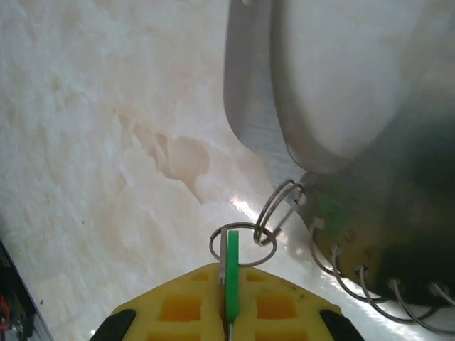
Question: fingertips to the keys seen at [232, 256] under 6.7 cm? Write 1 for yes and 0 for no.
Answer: 1

